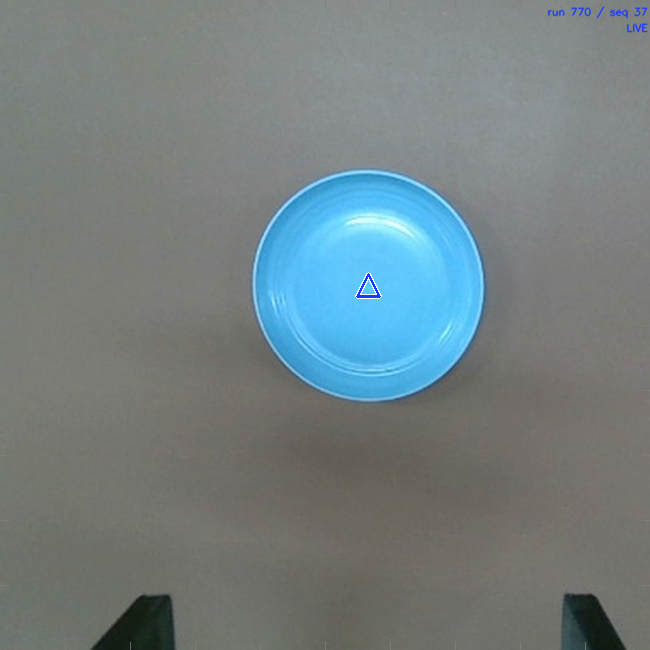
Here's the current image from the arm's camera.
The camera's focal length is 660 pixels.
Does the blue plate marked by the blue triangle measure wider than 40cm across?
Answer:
no
